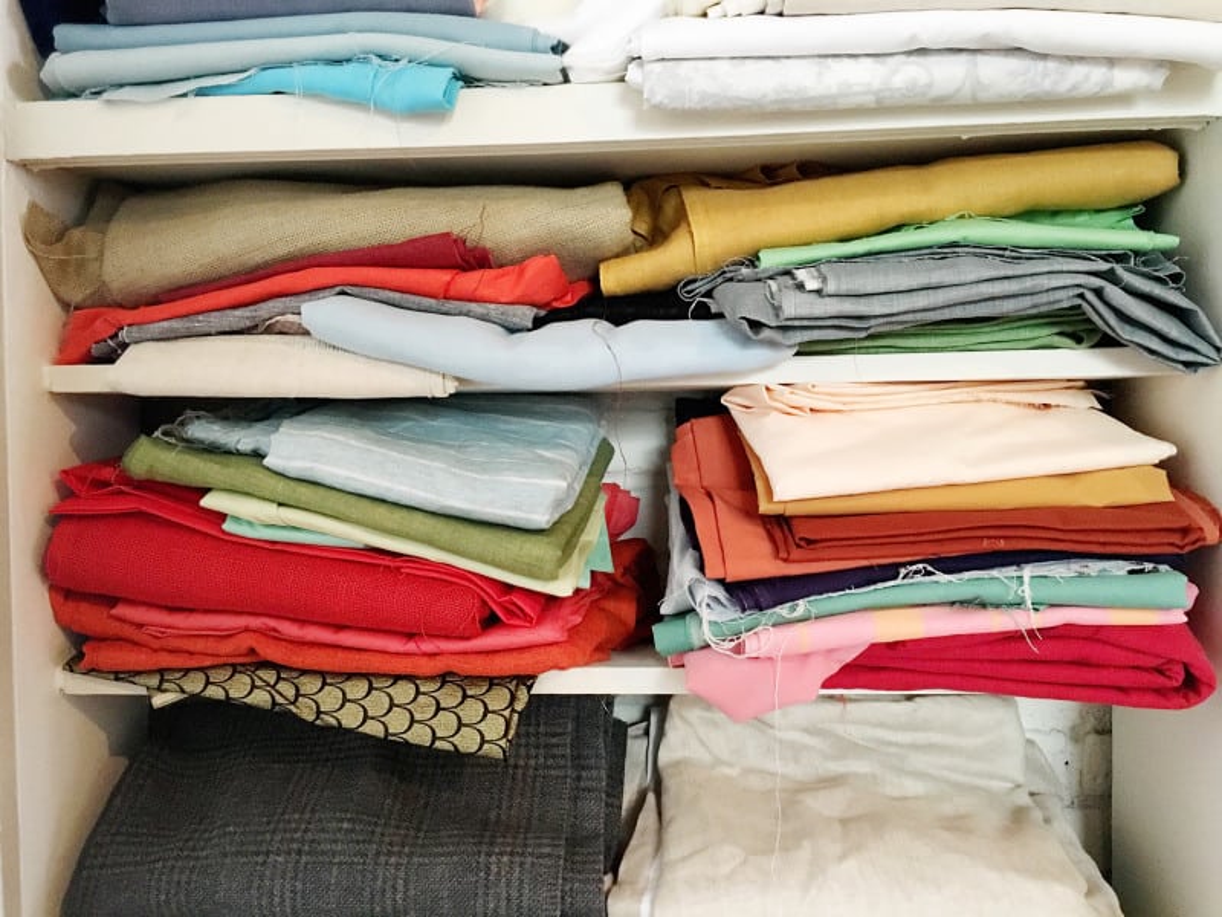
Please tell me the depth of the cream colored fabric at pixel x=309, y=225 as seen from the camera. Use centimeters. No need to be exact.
around 81 centimetres

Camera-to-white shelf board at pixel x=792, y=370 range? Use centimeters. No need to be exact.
around 80 centimetres

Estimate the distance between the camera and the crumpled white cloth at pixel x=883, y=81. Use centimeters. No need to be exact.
around 73 centimetres

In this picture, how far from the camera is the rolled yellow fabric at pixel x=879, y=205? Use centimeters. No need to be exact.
around 79 centimetres

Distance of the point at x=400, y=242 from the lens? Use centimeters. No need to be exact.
around 80 centimetres

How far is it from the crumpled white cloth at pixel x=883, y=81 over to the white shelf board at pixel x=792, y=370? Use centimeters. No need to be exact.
around 19 centimetres

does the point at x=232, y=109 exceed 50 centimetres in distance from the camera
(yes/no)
yes

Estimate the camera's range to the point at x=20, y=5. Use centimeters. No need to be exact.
around 82 centimetres

